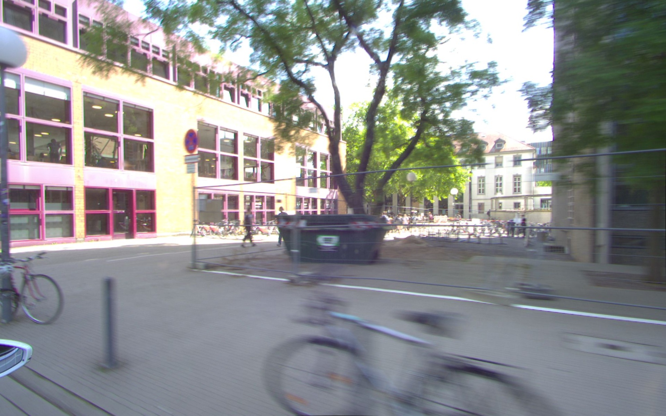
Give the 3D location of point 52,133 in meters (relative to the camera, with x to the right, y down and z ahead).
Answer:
(-21.87, -6.06, 26.48)

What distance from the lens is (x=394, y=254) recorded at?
45.9 feet

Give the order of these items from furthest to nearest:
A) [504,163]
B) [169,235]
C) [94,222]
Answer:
1. [504,163]
2. [94,222]
3. [169,235]

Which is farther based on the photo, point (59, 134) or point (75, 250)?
point (59, 134)

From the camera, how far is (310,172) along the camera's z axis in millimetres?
35137

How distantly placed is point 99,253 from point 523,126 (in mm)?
13824

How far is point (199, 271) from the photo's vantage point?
7.90 metres

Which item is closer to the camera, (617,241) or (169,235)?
(617,241)

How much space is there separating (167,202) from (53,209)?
5.63m

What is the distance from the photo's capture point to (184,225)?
71.9ft

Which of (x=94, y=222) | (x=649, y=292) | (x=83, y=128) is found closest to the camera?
(x=649, y=292)

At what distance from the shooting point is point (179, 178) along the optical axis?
21.6m

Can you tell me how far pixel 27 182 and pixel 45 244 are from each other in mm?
2750

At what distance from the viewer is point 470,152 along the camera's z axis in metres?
17.7

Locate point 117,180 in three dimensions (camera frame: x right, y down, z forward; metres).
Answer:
(-11.66, -1.74, 18.38)

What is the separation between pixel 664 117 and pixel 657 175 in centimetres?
82

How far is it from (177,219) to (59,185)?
20.7 feet

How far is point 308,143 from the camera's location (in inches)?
668

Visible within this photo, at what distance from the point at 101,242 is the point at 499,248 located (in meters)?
20.9

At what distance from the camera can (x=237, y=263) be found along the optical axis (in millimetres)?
9033

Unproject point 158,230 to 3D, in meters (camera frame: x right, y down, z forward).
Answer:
(-10.47, 0.92, 20.43)

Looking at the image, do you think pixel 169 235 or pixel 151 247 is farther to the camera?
pixel 169 235

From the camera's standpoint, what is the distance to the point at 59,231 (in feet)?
53.8
